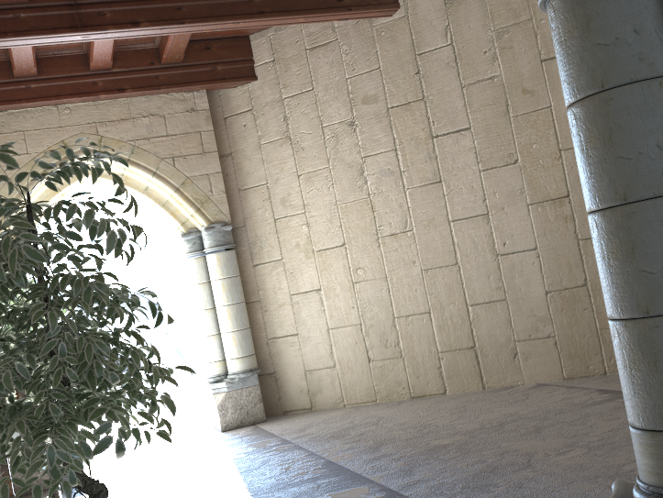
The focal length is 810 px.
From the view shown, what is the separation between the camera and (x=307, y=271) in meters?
7.03

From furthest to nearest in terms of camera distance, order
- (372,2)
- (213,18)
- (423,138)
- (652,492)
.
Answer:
(423,138) → (372,2) → (213,18) → (652,492)

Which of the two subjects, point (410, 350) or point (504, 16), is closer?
point (504, 16)

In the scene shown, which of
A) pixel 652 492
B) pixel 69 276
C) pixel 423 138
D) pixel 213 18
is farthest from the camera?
pixel 423 138

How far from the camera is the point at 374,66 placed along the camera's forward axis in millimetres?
6687

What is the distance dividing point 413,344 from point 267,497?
2.67 meters

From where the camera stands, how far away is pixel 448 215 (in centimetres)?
645

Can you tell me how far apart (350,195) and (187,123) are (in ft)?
5.14

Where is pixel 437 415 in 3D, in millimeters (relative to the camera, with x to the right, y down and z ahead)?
(745, 1168, 5637)

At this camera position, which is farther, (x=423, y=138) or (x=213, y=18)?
(x=423, y=138)

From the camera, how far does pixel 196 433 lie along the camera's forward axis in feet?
23.3

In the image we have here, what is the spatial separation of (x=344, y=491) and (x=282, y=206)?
350cm

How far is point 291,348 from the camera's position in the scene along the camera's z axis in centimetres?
714

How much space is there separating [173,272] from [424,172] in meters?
3.41

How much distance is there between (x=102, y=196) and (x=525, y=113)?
4621mm

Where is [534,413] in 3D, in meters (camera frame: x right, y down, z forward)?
(1.28, 1.03, 5.07)

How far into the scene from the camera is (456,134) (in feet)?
21.0

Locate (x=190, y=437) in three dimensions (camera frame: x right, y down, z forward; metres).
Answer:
(-1.21, 1.62, 6.90)

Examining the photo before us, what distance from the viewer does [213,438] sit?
6.59m

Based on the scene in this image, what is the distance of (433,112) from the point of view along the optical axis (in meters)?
6.48

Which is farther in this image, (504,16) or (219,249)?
(219,249)

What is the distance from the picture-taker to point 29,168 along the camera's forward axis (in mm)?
6646

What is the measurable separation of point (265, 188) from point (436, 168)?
1580 mm
